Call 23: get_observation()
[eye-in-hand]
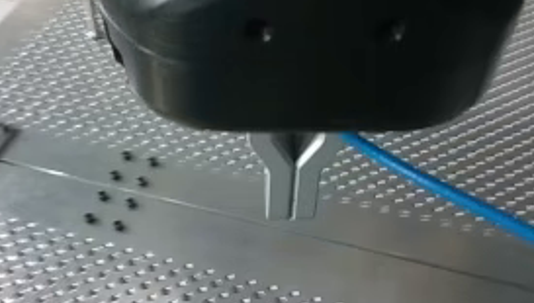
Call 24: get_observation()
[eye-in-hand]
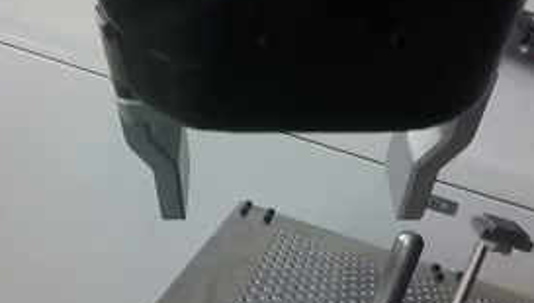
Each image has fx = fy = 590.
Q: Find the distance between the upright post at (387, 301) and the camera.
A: Judging by eye, the upright post at (387, 301) is 25.3 cm from the camera.
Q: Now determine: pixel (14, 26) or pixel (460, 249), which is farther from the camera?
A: Of pixel (14, 26) and pixel (460, 249), the one with the larger depth is pixel (14, 26).
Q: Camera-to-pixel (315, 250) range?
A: The camera is separated from pixel (315, 250) by 66.2 cm.
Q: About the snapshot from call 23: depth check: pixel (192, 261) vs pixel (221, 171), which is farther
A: Between pixel (192, 261) and pixel (221, 171), the greater distance from the camera belongs to pixel (221, 171).
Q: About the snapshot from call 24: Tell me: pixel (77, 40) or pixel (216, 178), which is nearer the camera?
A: Of the two, pixel (77, 40) and pixel (216, 178), the one nearest the camera is pixel (216, 178).
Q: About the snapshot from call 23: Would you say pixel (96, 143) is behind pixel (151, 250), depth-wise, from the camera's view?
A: Yes
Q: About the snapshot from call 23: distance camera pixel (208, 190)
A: The estimated depth of pixel (208, 190) from the camera is 60.7 cm.
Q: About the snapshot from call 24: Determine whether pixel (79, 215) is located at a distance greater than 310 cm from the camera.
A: No
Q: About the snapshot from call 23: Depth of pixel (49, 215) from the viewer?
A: Along the camera's viewing axis, pixel (49, 215) is 57.1 cm out.
